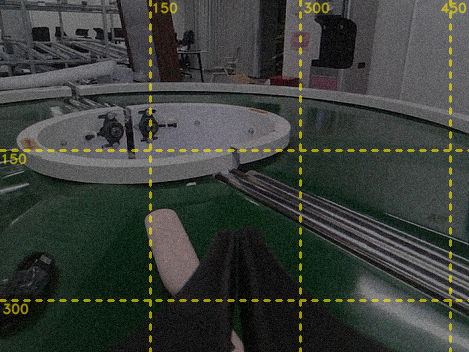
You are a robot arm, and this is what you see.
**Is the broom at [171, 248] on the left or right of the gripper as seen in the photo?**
left

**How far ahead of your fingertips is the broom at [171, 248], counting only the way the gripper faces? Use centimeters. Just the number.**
20.3

